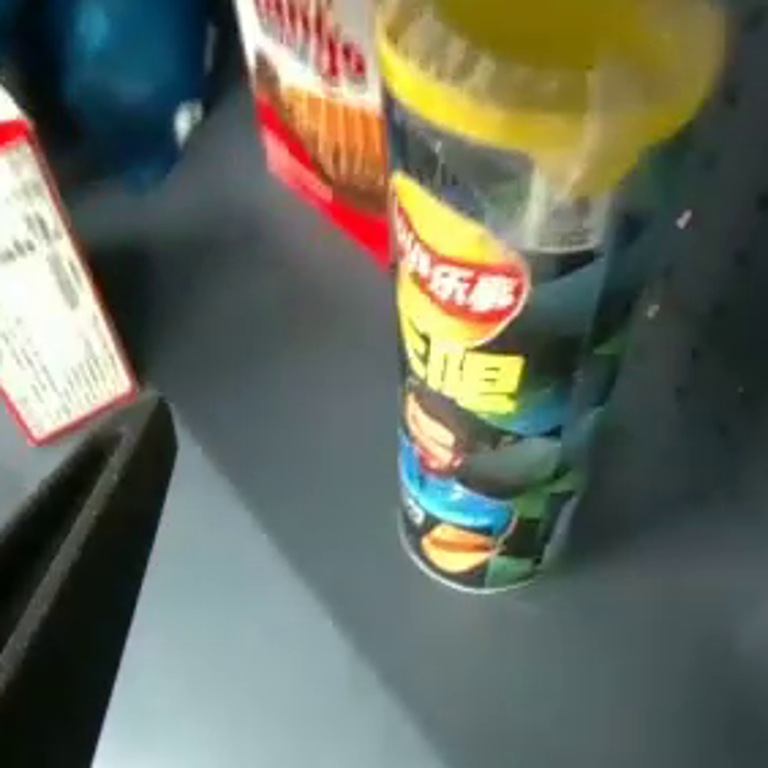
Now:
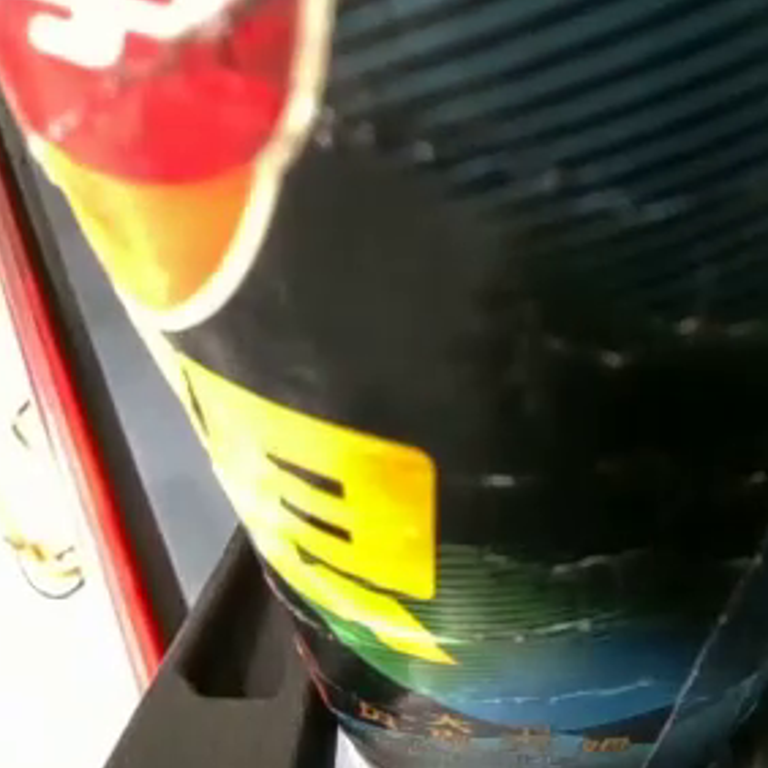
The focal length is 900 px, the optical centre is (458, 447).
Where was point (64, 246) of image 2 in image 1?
out of view
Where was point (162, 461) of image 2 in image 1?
out of view
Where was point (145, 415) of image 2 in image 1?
out of view
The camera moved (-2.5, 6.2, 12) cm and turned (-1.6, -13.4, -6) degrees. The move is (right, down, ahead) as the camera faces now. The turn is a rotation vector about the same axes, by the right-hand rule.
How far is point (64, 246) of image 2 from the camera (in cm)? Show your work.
Same point in image 1: out of view, so can't triangulate
Depth by eye ≈ 26.7 cm
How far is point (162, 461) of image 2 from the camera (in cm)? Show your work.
Same point in image 1: out of view, so can't triangulate
Depth by eye ≈ 22.6 cm
